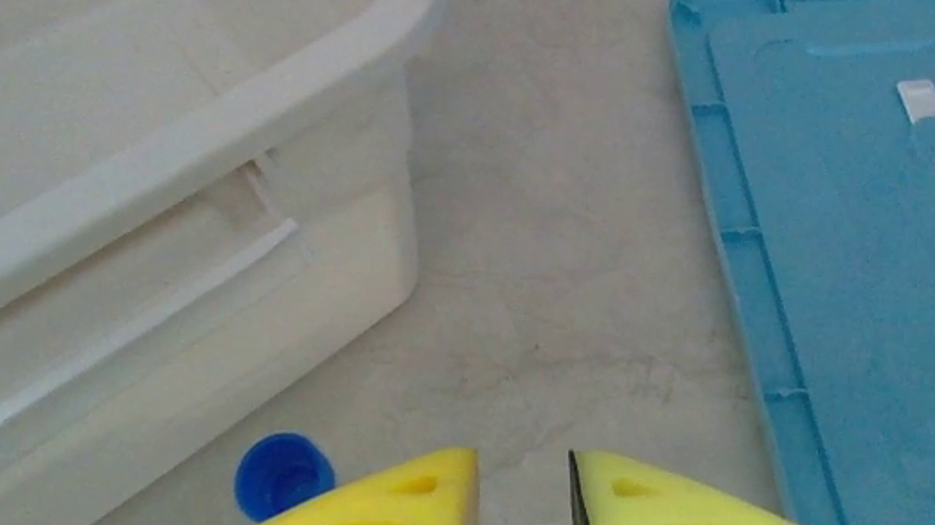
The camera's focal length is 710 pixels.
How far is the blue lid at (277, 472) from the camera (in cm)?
11.3
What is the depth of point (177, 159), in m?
0.146
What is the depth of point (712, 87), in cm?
37.0
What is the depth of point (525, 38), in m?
0.399
